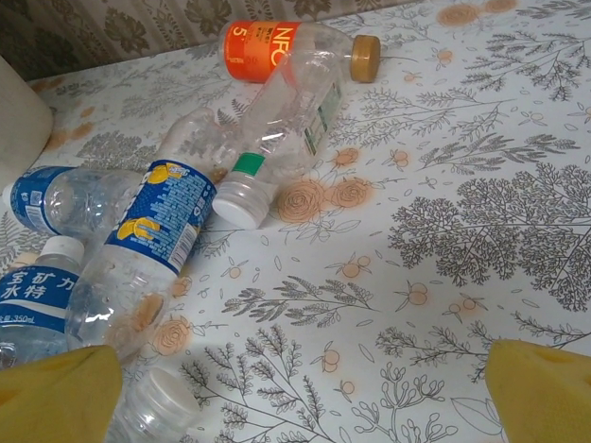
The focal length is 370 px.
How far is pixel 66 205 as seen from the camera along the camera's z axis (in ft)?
1.008

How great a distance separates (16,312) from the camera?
0.247 metres

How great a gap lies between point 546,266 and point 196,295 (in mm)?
239

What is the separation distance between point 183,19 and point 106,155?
23.5 cm

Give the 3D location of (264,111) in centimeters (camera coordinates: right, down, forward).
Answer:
(-2.5, -8.7, 29.4)

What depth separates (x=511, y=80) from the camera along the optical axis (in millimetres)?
309

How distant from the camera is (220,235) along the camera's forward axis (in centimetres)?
30.8

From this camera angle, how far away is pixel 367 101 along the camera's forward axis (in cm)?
34.5

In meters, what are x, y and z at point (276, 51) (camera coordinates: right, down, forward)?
(-0.018, -0.160, 0.345)

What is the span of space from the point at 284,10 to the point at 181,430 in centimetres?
48.2

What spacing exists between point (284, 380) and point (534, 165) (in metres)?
0.228

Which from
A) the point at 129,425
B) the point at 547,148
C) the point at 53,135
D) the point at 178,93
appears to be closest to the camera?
the point at 129,425

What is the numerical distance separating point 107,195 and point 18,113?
0.239 metres

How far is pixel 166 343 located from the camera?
269 millimetres

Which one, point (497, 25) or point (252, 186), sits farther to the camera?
point (497, 25)

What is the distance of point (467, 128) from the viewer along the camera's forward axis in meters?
0.294

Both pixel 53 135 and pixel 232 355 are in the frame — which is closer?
pixel 232 355

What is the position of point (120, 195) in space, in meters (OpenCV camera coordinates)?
(-0.147, -0.021, 0.310)

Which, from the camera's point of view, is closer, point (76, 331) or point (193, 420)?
point (193, 420)

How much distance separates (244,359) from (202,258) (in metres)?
0.093

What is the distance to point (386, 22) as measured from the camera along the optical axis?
0.405 metres

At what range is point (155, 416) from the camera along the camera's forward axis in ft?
0.655

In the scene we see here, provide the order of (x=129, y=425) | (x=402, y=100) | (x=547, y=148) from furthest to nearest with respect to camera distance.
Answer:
1. (x=402, y=100)
2. (x=547, y=148)
3. (x=129, y=425)
